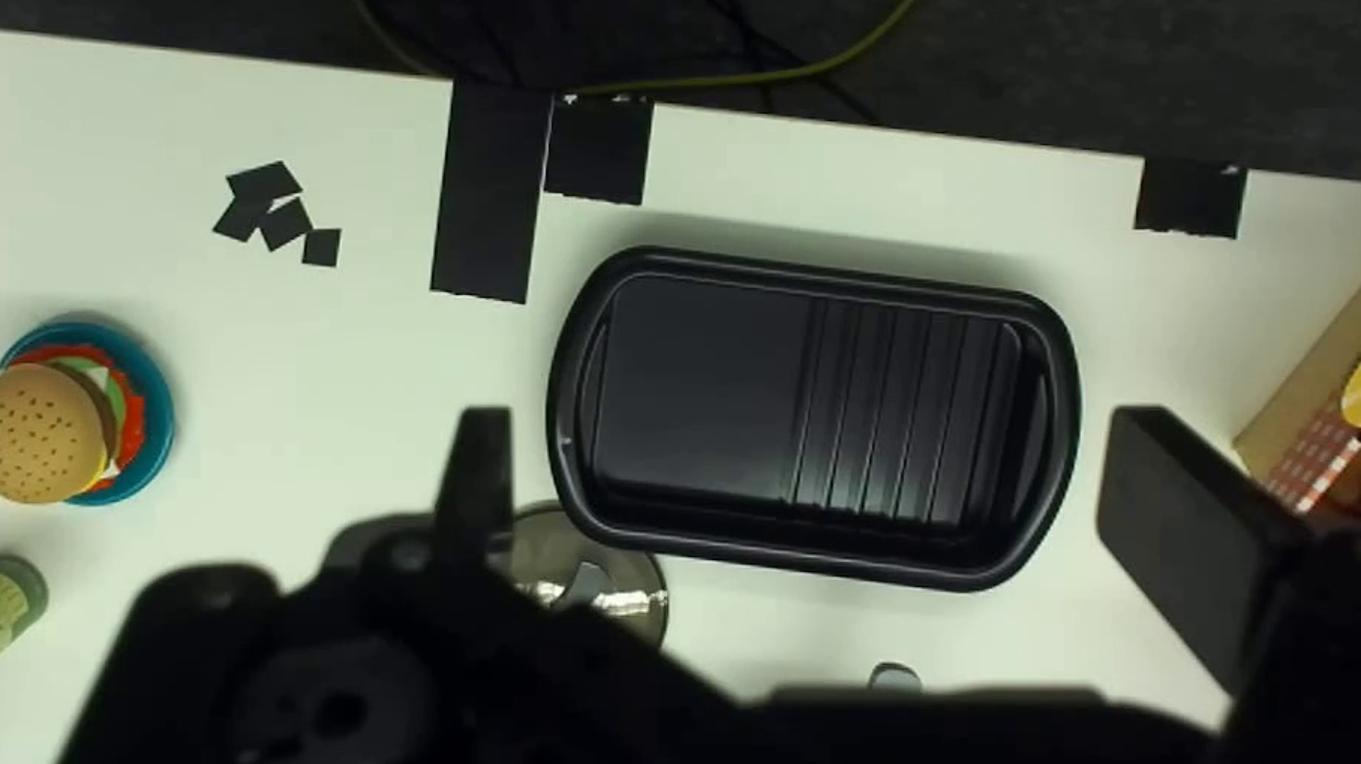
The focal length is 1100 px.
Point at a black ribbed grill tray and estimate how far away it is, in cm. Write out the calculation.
Location: (810, 403)
Edges: (548, 385), (1075, 453)
Apparent size = √((1075 − 548)² + (453 − 385)²) = 531 px
Actual size ≈ 25.7 cm
Distance = focal length × actual size / apparent size = 1100 × 25.7 / 531 = 53.2 cm
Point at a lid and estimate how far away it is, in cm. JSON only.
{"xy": [586, 577], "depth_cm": 58.1}
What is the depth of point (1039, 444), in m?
0.54
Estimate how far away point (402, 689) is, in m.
0.11
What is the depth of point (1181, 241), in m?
0.54
